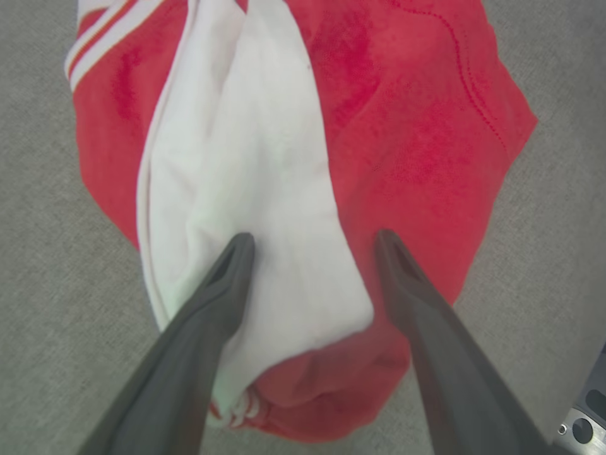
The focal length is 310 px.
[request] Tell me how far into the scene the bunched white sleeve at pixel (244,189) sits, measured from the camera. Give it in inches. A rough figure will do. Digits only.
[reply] 4
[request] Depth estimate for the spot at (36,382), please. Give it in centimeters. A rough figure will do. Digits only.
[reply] 14
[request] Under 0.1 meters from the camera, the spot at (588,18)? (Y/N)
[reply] N
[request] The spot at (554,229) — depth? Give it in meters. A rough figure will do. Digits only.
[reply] 0.16
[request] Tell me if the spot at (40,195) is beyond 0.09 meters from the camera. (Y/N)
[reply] Y
